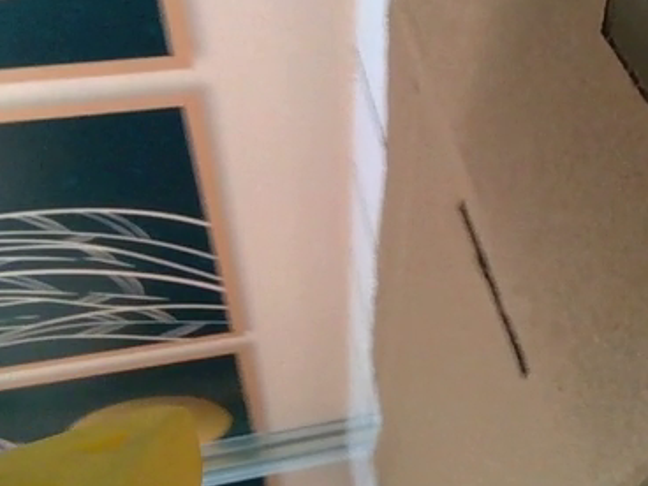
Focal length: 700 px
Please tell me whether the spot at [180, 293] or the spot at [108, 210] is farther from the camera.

The spot at [180, 293].

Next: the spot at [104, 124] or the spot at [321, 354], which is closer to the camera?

The spot at [104, 124] is nearer the lens.

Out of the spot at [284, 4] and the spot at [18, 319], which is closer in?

Going with the spot at [284, 4].

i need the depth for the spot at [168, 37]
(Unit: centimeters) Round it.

44 cm, roughly.

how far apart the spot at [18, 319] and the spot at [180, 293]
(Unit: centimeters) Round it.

Close to 14 cm.

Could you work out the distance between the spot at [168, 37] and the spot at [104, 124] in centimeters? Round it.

Straight line: 9 cm.

